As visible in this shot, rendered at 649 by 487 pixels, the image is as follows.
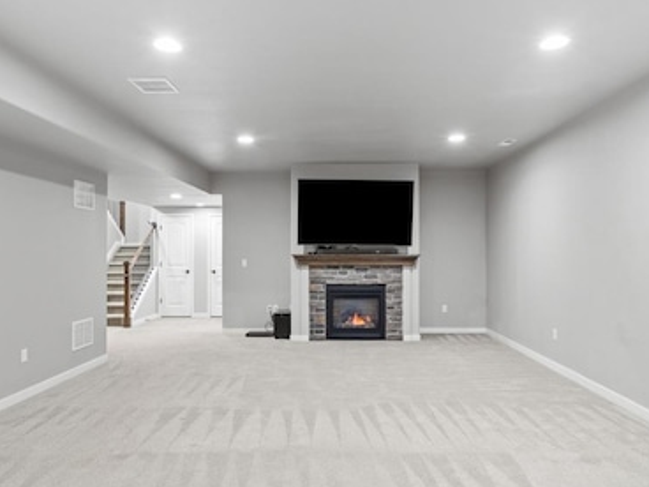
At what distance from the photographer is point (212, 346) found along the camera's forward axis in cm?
686

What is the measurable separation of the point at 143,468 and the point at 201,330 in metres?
5.68

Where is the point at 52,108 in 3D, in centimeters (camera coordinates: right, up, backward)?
(-203, 100, -364)

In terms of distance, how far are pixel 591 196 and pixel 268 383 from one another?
11.9 feet

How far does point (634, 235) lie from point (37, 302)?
5342 millimetres

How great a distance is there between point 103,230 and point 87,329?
1159 millimetres

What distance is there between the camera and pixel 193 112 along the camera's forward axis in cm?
458

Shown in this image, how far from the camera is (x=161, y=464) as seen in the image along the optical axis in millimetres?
2898

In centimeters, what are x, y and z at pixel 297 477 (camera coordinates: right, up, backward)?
(-16, -135, -271)

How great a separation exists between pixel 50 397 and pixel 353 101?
384 cm

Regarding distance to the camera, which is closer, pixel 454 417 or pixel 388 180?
pixel 454 417

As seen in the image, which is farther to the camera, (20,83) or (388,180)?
(388,180)

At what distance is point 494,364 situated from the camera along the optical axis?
18.2ft

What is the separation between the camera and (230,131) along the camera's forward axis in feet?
17.4

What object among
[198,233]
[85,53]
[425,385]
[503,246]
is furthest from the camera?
[198,233]

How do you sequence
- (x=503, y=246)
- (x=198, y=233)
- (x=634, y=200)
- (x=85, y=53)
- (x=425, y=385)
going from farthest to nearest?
(x=198, y=233)
(x=503, y=246)
(x=425, y=385)
(x=634, y=200)
(x=85, y=53)

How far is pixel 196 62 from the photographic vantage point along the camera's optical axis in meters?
3.40

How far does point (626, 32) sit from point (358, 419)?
3.20 metres

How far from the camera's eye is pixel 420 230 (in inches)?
311

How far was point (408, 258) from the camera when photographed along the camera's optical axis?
289 inches

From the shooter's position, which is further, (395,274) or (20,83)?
(395,274)

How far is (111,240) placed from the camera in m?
10.8

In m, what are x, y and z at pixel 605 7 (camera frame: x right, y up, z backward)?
(1.55, 1.29, -2.64)
